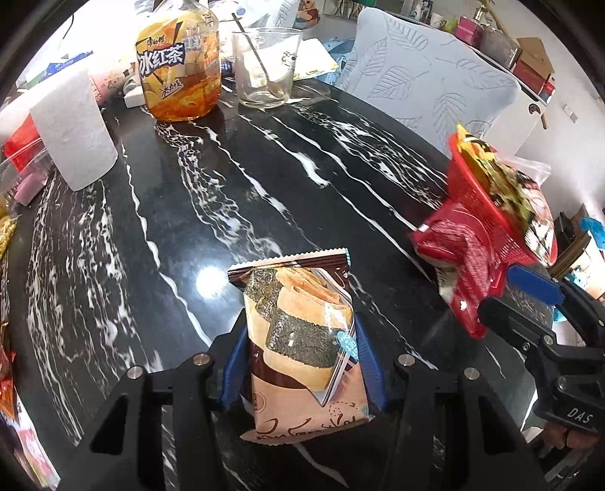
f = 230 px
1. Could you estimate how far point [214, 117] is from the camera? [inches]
Estimated at 9.3 in.
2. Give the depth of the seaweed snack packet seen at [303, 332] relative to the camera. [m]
The camera is 0.102 m from the seaweed snack packet seen at [303, 332].
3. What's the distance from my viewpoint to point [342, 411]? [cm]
Looks like 8.7 cm.
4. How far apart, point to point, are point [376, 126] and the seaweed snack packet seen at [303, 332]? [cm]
That's roughly 28.2 cm.
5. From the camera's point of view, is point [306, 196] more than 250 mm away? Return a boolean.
False
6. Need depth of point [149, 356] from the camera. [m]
The depth is 0.112 m.
